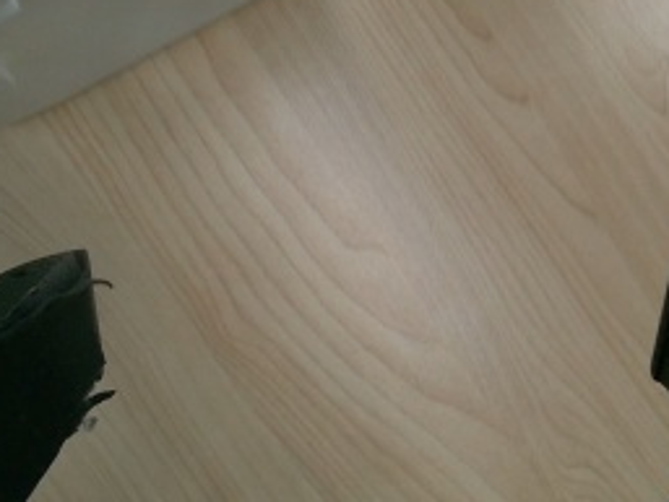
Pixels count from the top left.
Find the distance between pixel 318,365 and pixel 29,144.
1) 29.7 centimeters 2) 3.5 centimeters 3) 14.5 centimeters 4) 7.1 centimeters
3
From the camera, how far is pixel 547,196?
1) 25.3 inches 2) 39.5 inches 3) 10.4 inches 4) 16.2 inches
3
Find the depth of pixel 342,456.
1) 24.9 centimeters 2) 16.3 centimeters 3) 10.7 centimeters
1
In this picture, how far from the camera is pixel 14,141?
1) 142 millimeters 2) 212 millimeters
2
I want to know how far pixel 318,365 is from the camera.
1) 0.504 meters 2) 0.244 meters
2
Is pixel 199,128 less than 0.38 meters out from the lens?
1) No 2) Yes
2
